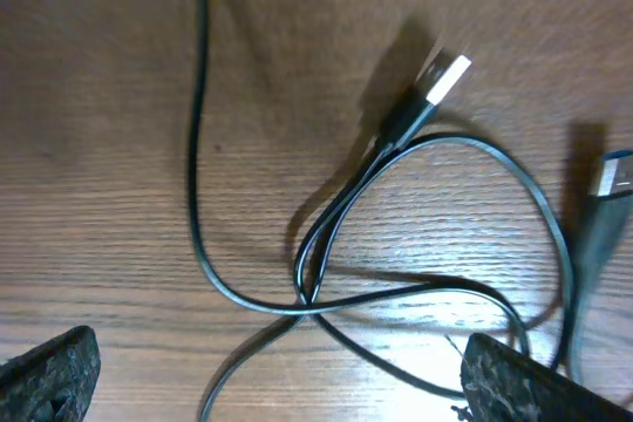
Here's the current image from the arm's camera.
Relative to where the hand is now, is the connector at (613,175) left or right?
Right.
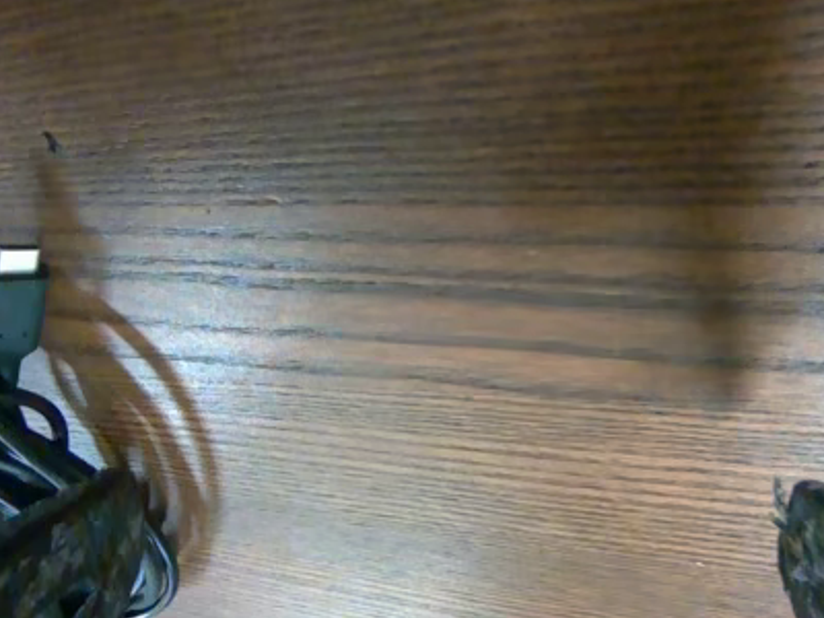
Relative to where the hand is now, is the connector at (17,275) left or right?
Left.
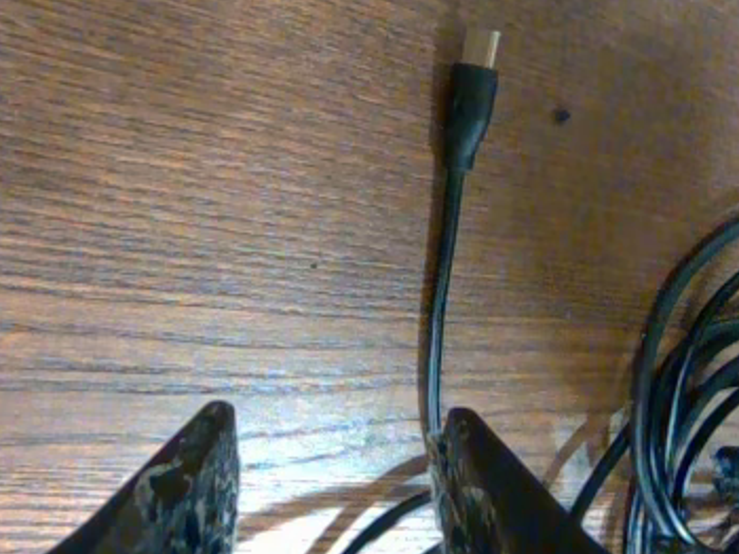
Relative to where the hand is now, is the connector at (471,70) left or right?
Right.
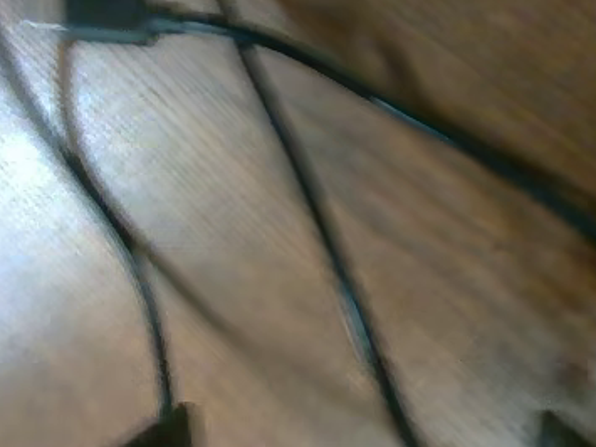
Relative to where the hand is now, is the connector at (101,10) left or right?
Left.
